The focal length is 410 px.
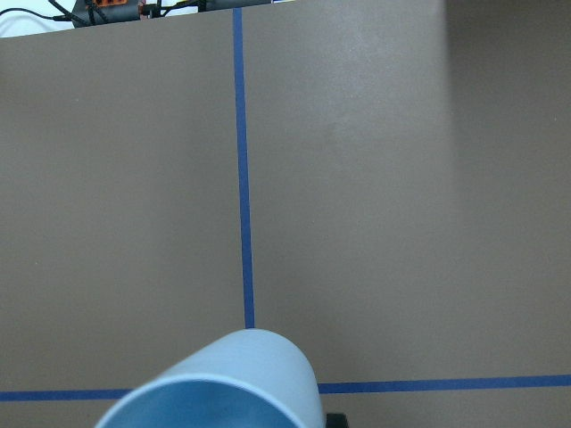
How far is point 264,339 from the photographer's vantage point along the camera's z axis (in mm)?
175

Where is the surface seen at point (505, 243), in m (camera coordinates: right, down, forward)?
(0.212, 0.030, 0.397)

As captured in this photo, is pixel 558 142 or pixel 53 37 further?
pixel 53 37

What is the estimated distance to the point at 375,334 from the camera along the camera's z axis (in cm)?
40.4

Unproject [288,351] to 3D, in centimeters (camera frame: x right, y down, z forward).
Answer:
(0.1, 6.0, 17.8)

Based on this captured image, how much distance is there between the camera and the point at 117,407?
0.151 meters

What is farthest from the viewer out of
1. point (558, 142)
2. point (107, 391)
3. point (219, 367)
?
point (107, 391)

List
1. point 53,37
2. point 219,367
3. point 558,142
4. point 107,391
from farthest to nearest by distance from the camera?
point 53,37 → point 107,391 → point 558,142 → point 219,367

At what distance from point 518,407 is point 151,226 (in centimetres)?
40.2

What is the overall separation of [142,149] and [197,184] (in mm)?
73

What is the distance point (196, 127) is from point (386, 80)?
8.01 inches

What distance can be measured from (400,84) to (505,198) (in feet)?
0.503

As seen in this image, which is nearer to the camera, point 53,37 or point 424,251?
point 424,251

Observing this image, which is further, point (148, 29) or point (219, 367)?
point (148, 29)

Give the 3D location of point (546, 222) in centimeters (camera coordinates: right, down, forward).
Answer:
(25.0, 1.0, 39.4)

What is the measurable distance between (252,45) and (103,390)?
39.5cm

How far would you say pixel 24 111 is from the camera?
1.510 feet

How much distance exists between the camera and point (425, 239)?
1.329 ft

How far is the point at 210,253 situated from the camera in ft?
1.399

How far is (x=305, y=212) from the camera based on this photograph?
419mm

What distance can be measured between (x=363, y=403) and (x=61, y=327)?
0.323 meters

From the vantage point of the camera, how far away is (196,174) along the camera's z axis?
1.424 feet

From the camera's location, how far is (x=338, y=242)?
16.29 inches
